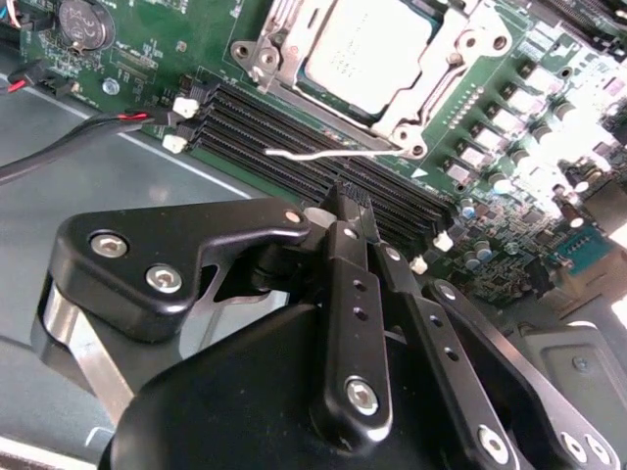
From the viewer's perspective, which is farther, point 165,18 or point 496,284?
point 496,284

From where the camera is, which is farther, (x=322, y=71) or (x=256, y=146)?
(x=256, y=146)

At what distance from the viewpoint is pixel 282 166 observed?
20.3cm

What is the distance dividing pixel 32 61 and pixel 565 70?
0.777 feet

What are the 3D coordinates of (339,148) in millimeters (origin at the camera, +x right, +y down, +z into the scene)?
(13, -42, 194)

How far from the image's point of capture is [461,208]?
202 mm

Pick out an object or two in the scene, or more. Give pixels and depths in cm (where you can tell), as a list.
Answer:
- red-and-black cable [88, 132]
- cpu cover [446, 74]: 16.3 cm
- thin silver locking lever [322, 153]: 19.3 cm

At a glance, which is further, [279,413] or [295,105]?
[295,105]

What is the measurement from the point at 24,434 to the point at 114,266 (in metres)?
0.06

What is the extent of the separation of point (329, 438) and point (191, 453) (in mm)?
21

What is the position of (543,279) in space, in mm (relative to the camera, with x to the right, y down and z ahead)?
(128, 26, 213)

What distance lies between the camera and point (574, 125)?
0.17 meters

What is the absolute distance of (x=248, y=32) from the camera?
0.549ft

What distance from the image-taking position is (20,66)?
17.2cm

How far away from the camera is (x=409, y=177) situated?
0.20 metres

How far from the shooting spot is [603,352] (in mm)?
175

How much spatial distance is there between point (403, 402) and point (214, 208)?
65 millimetres

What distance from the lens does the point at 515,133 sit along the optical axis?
0.18 m
